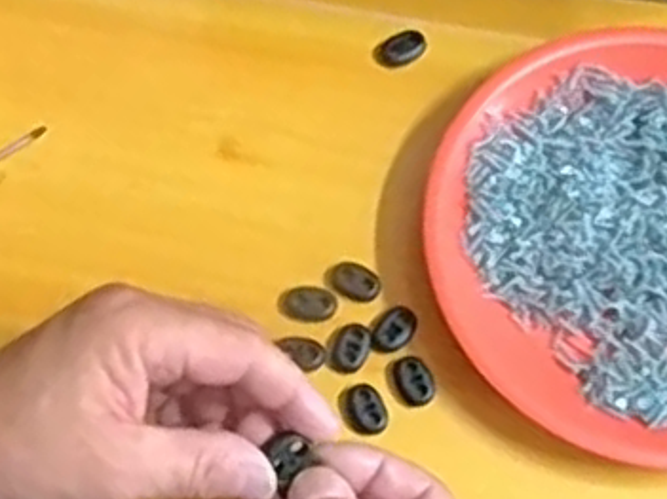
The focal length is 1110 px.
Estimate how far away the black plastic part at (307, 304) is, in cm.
48.2
